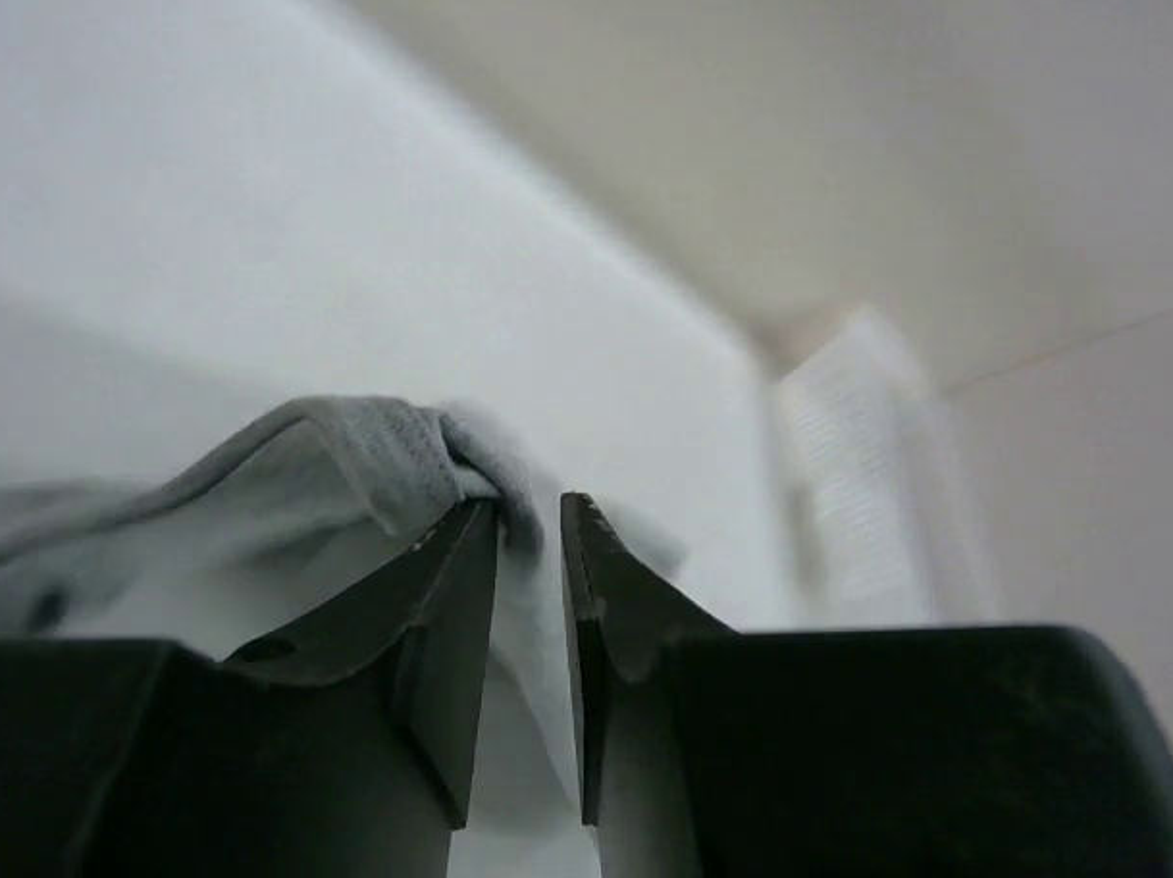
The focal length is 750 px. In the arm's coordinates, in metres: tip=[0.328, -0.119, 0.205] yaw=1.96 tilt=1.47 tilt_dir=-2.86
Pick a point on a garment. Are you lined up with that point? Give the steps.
Garment: pixel (43, 559)
Spot straight below the gripper: (128, 672)
Error right in the image ≈ -0.042 m
Error up in the image ≈ 0.027 m
Image right, in the arm's axes = (cos(yaw), sin(yaw)) = (cos(1.96), sin(1.96)) = (-0.379, 0.925)
Image up, in the arm's axes = (-sin(yaw), cos(yaw)) = (-0.925, -0.379)
Move = error right × image right + error up × image up = -0.042 × (-0.379, 0.925) + 0.027 × (-0.925, -0.379) = (-0.009, -0.049) m
Goal = tip + move = (0.328, -0.119) + (-0.009, -0.049) = (0.319, -0.168) m
Length of the move = √((-0.009)² + (-0.049)²) = 0.050 m
Lined up (within 0.02 m)? 0.050 ≥ 0.02, so no
